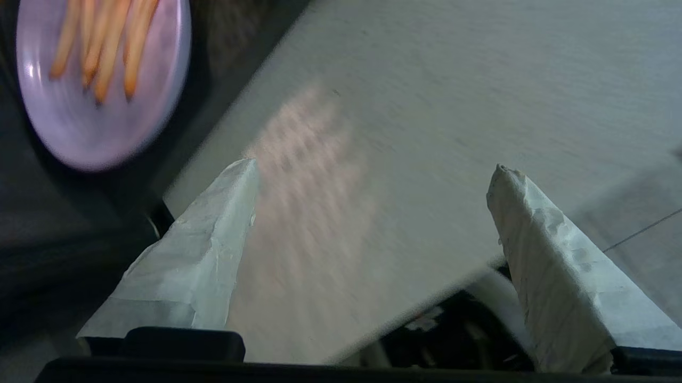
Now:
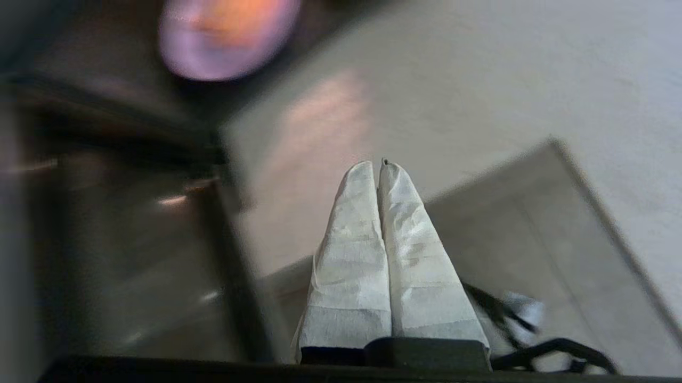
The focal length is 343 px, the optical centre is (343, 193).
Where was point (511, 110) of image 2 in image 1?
[602, 110]
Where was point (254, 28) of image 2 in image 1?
[150, 54]
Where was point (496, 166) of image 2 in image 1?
[588, 204]
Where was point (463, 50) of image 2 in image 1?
[499, 21]
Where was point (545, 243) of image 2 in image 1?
out of view
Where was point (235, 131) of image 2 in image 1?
[181, 197]
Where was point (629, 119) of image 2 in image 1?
out of view
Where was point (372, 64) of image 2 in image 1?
[350, 69]
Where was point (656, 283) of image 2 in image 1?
out of view
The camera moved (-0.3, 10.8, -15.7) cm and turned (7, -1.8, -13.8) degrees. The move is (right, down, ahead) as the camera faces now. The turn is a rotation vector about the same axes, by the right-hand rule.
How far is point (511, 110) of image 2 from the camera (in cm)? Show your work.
In image 1: (602, 110)
Lens distortion: small
Corrected for the turn = (602, 110) rotated by (-7, 1.8, 13.8) degrees = (624, 217)
Parallax in x = 624 − 511 = 113 px
Pixels from centre = 624 − 343 = 281 px
Depth = (focal length × move right − pixels from centre × move ahead) ÷ parallax = (343 × (-0.3) − 281 × (-15.7)) ÷ 113 = (-102.9 − (-4411.7)) ÷ 113 = 4308.8 ÷ 113 = 38.1 cm
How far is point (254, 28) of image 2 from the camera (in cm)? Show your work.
In image 1: (150, 54)
Lens distortion: small
Corrected for the turn = (150, 54) rotated by (-7, 1.8, 13.8) degrees = (204, 65)
Parallax in x = 204 − 254 = -50 px
Pixels from centre = 204 − 343 = -139 px
Depth = (focal length × move right − pixels from centre × move ahead) ÷ parallax = (343 × (-0.3) − (-139) × (-15.7)) ÷ (-50) = (-102.9 − 2182.3) ÷ (-50) = -2285.2 ÷ (-50) = 45.7 cm
